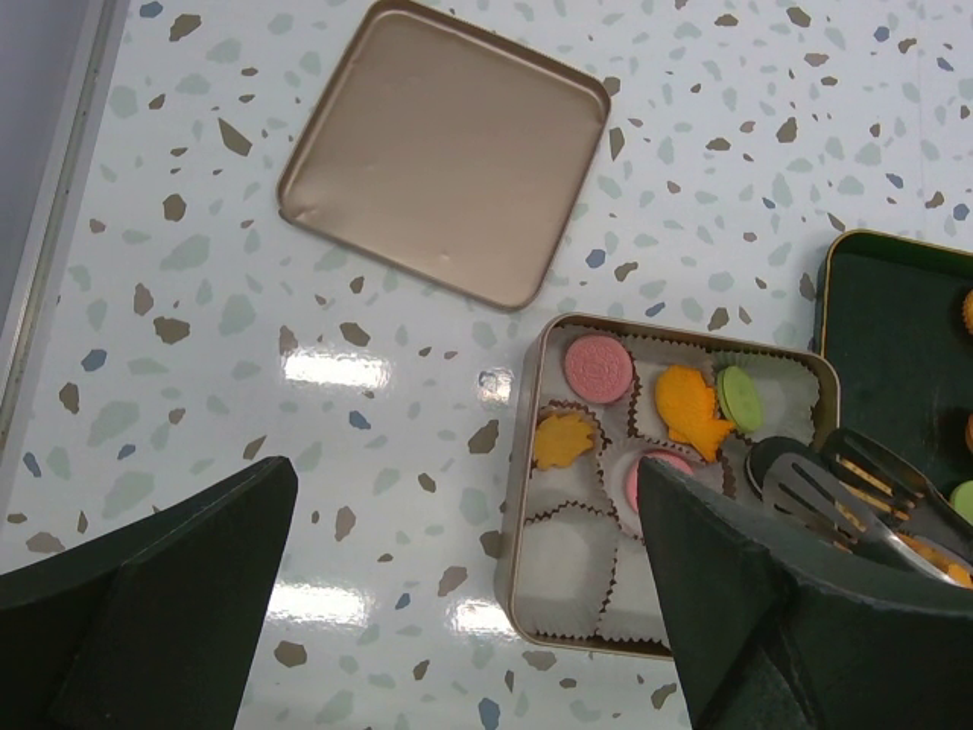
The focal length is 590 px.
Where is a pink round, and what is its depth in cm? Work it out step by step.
Location: (593, 367)
Edge pixels: (598, 333), (598, 403)
Apparent size = 403 - 333 = 70 px
Real size ≈ 4.3 cm
Depth = focal length * real size / apparent size = 590 * 4.3 / 70 = 36.2 cm
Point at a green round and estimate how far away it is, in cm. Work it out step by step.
Location: (741, 396)
Edge pixels: (725, 368), (753, 432)
Apparent size = sqrt((753 - 725)^2 + (432 - 368)^2) = 70 px
Real size ≈ 4.4 cm
Depth = focal length * real size / apparent size = 590 * 4.4 / 70 = 37.1 cm
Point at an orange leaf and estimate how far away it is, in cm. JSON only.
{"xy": [563, 438], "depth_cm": 36.2}
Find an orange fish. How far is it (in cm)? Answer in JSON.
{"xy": [687, 408], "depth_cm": 36.9}
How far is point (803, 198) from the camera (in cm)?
43.7
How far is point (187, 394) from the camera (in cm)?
36.4
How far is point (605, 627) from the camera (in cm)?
34.3
